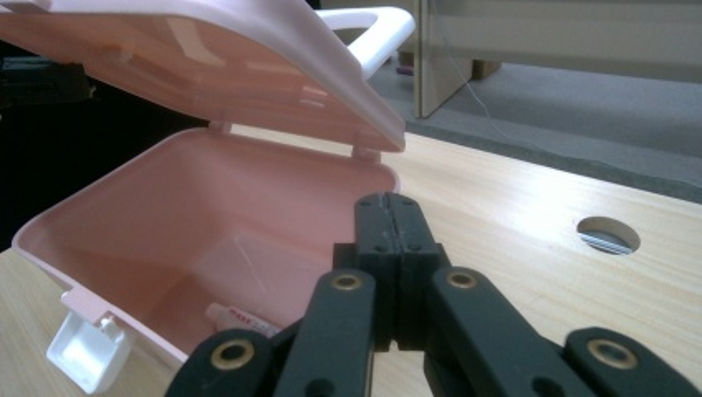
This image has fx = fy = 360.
[request] Say the depth of the small tube at column 235, row 318. (in feet) A rough figure will do. Answer in JSON.
[reply] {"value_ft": 1}
[request] Which has the larger distance to the camera, the surface at column 504, row 17 or the surface at column 572, row 129? Answer in JSON.
[reply] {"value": "surface at column 572, row 129"}
[request] Of the surface at column 479, row 86 and the surface at column 217, row 159, which is a longer way from the camera? Answer in JSON.
[reply] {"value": "surface at column 479, row 86"}
[request] How far does the surface at column 661, row 143 lie from the point of view of this shot? (in feet) A rough figure will do. Answer in JSON.
[reply] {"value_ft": 5}
[request] From the small tube at column 235, row 318, how far is the surface at column 572, row 129? (in feet) A rough figure will do. Answer in JSON.
[reply] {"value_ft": 6}
[request] Does the surface at column 466, row 66 lie farther from the camera than the surface at column 494, row 37? Answer in JSON.
[reply] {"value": true}
